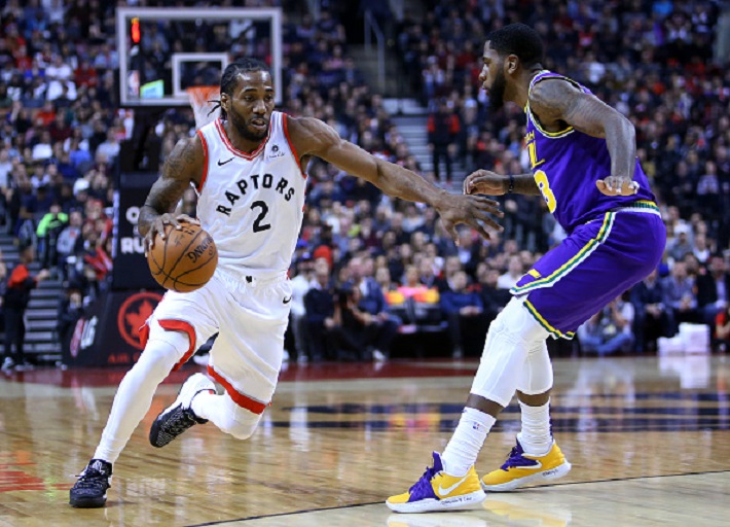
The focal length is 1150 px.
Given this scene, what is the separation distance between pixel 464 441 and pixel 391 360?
10.3 metres

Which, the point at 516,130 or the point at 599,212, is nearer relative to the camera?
the point at 599,212

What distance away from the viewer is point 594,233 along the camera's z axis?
480cm

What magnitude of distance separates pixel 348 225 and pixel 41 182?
445cm

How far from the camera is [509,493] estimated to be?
5117mm

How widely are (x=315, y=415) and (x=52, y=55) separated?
42.6 ft

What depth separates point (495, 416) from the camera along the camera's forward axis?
4.81m

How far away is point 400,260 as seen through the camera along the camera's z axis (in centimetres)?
1595

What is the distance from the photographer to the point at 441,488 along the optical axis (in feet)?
15.1

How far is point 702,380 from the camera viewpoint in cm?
1122

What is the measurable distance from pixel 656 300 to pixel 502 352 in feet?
39.9

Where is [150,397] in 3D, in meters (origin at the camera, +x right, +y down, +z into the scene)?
(-0.91, 0.57, 4.91)

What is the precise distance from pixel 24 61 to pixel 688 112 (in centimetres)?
1197

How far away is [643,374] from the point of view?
1212 centimetres

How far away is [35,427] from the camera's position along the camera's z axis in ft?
24.9

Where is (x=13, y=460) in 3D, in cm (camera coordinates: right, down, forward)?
(-184, 103, 602)

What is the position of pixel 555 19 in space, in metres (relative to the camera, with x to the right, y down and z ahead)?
(4.00, -5.12, 24.16)

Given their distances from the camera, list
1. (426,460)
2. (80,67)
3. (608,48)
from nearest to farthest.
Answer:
(426,460) < (80,67) < (608,48)

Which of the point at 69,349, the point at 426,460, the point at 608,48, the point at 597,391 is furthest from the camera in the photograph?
the point at 608,48

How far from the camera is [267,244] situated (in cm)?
535

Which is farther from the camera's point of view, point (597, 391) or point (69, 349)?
point (69, 349)

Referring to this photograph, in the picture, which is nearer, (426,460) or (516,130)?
(426,460)

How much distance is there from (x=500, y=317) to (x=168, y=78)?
28.5 ft
